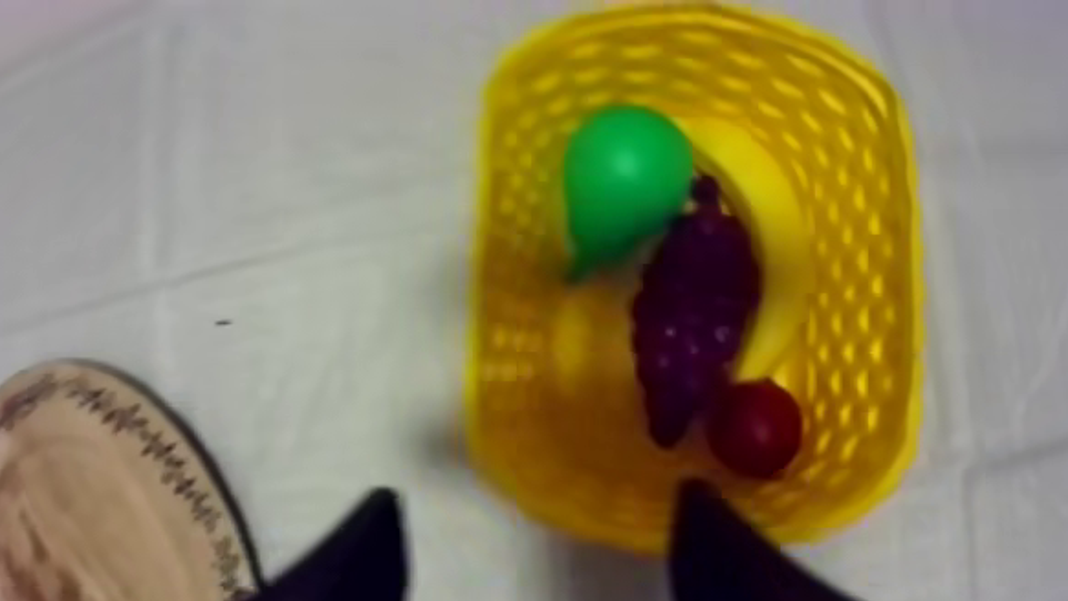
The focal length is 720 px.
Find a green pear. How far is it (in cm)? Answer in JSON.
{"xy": [623, 174], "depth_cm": 30.2}
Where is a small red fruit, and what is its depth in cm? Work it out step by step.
Location: (757, 426)
Opposite edges: (719, 401), (794, 458)
Apparent size = sqrt((794 - 719)**2 + (458 - 401)**2) = 94 px
Physical size ~ 4.5 cm
Depth = focal length * physical size / apparent size = 720 * 4.5 / 94 = 34.5 cm
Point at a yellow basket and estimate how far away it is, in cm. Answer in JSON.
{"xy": [515, 312], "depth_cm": 30.1}
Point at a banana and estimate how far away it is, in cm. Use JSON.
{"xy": [777, 240], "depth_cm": 33.1}
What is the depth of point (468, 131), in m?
0.374
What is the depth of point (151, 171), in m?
0.388
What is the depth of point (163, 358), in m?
0.379
